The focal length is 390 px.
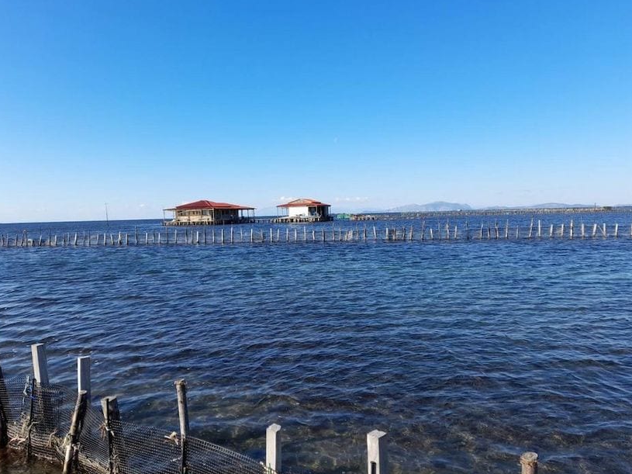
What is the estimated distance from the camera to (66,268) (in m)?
32.8

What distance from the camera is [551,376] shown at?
10017 millimetres

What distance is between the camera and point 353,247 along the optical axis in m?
46.6

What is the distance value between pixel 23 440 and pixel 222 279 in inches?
733

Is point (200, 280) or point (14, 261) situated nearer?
point (200, 280)

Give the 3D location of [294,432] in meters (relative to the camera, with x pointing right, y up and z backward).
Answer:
(-0.43, -3.91, -7.82)

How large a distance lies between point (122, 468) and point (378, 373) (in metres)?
6.29

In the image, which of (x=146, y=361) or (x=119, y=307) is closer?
(x=146, y=361)

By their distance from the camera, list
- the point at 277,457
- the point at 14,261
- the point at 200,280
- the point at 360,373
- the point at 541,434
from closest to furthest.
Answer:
the point at 277,457 → the point at 541,434 → the point at 360,373 → the point at 200,280 → the point at 14,261

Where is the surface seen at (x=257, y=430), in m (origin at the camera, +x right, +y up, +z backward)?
(-1.18, -3.93, -7.96)

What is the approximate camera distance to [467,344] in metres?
12.4

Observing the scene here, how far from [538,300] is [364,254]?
21.2 m

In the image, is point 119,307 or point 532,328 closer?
point 532,328

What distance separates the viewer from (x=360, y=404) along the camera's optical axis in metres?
8.83

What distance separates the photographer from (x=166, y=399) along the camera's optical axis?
931 cm

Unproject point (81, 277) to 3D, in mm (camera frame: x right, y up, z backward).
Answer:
(-16909, -2932, -28073)

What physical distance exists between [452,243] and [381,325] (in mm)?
35153

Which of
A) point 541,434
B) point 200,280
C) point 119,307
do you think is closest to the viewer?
point 541,434

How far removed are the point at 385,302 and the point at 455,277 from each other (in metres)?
8.36

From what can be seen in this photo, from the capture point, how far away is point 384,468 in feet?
15.1

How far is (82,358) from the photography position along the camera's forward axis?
6.85 m

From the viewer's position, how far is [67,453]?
676 cm

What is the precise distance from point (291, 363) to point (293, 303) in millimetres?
7322
